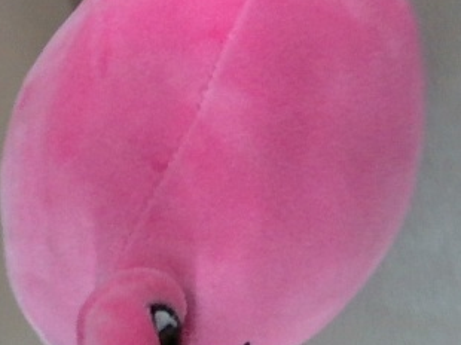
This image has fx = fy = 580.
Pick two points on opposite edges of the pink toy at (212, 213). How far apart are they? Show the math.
Real size ≈ 12.2 cm
Edge pixels: (46, 47), (324, 325)
Size in pixels = √((324 - 46)² + (325 - 47)²) = 393 px
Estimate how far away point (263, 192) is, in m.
0.16
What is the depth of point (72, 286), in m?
0.16
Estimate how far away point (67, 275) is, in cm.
16.2
